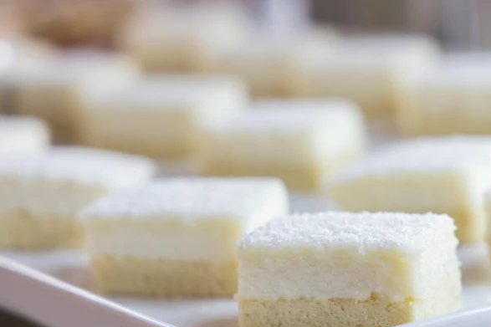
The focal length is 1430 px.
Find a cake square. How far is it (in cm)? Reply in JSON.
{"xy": [345, 275], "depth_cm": 33.7}
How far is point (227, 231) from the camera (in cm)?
38.2
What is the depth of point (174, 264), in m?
0.39
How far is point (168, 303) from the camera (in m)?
0.38
